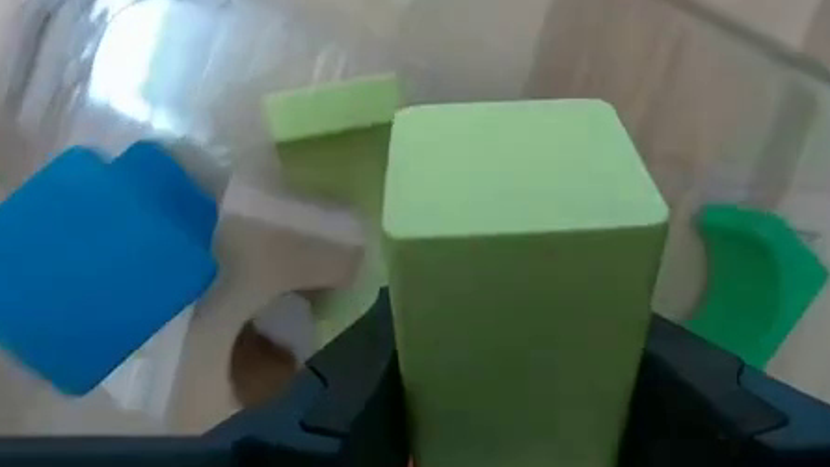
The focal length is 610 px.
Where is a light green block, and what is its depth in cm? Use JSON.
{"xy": [523, 272], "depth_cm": 6.6}
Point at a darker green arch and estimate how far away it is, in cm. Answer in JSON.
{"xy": [754, 272], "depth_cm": 17.6}
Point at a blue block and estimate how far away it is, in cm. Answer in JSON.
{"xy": [69, 266], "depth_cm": 9.8}
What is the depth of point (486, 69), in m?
0.171
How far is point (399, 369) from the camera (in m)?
0.078
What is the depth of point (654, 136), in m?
0.189
